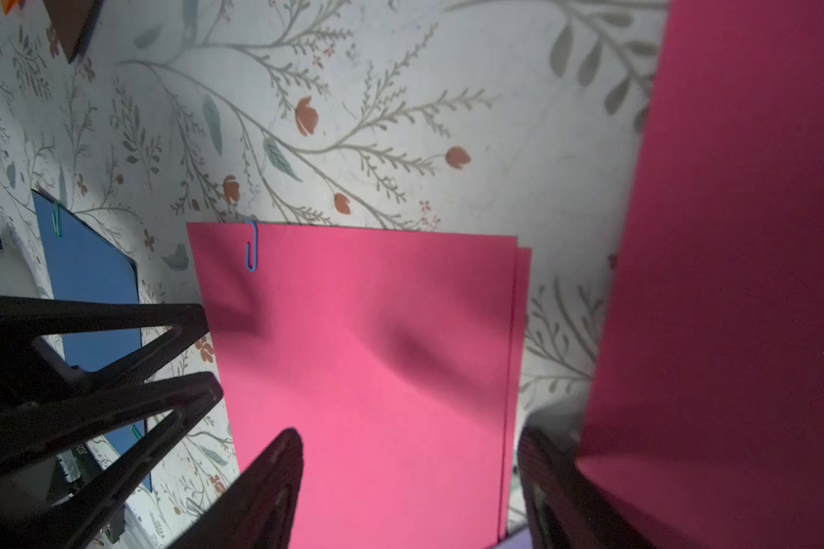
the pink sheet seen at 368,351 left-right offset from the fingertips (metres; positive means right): -0.018
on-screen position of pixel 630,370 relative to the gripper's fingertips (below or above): above
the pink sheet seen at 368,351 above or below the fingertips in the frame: above
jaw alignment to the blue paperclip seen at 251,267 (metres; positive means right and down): -0.074, -0.027
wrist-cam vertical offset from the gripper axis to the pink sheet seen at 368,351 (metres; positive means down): -0.011
